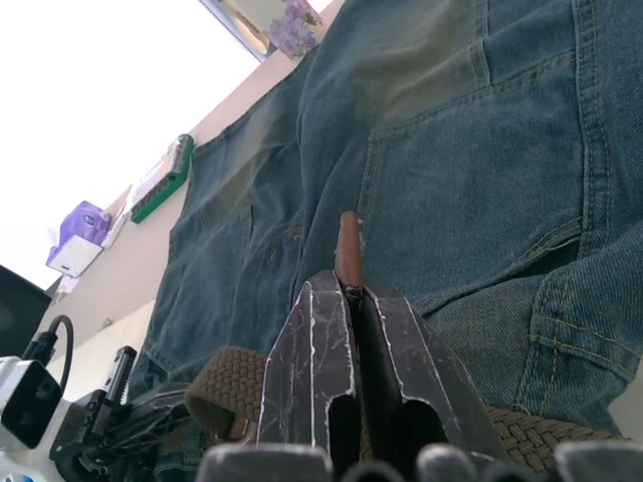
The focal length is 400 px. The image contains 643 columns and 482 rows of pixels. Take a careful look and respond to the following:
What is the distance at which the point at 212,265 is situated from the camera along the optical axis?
0.380m

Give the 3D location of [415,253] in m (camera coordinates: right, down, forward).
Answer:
(0.053, 0.007, 0.231)

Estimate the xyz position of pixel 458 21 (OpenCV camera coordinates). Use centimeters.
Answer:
(10.6, -17.5, 30.9)

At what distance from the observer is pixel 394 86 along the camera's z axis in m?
0.316

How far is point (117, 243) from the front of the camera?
0.701 m

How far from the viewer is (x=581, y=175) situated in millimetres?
186

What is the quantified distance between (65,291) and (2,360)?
25.32 inches

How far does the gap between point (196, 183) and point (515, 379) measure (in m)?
0.498

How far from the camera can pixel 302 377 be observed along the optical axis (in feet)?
0.198

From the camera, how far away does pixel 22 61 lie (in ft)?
2.714

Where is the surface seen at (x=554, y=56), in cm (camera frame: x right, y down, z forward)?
(13.5, -11.0, 23.0)

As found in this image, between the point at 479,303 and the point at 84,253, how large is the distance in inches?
30.07

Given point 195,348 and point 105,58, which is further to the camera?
point 105,58

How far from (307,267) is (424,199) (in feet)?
0.300

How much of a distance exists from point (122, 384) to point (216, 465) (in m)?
0.259

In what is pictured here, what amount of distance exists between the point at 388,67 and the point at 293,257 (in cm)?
17.8

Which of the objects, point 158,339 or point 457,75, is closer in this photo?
point 457,75

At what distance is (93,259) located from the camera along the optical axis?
2.440 feet

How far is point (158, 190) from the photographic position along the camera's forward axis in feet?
2.046

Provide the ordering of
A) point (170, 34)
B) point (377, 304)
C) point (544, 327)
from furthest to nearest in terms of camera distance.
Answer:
1. point (170, 34)
2. point (544, 327)
3. point (377, 304)

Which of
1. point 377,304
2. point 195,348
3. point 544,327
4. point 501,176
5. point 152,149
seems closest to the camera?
point 377,304

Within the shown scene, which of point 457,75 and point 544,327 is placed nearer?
point 544,327

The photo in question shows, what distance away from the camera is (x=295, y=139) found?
0.384m
